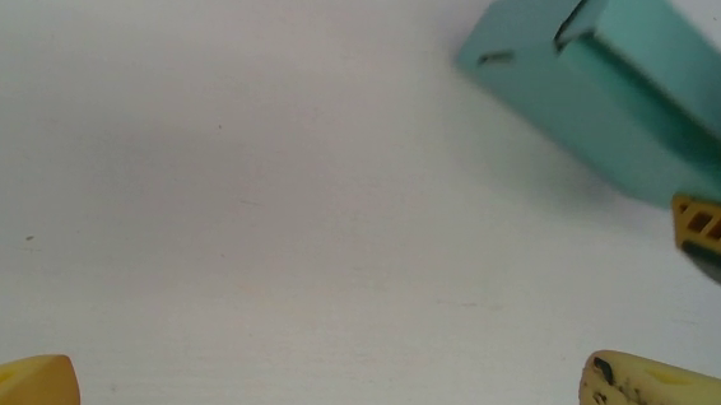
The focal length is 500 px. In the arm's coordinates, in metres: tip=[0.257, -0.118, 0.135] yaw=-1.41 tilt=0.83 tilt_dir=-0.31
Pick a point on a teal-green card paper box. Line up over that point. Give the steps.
Teal-green card paper box: at (606, 93)
Going straight down, the gripper lands at: (195, 349)
Gap right in the picture ≈ 0.161 m
Gap up in the picture ≈ 0.111 m
Picture right, in the arm's axes = (cos(yaw), sin(yaw)) = (cos(-1.41), sin(-1.41)) = (0.160, -0.987)
Picture up, in the arm's axes = (-sin(yaw), cos(yaw)) = (0.987, 0.160)
Move = gap right * picture right + gap up * picture up = 0.161 * (0.160, -0.987) + 0.111 * (0.987, 0.160) = (0.135, -0.141) m
Goal = tip + move = (0.257, -0.118) + (0.135, -0.141) = (0.392, -0.259) m
Distance to move = sqrt(0.135^2 + (-0.141)^2) = 0.195 m
Lined up to begin with (within 0.02 m)? 0.195 >= 0.02, so no
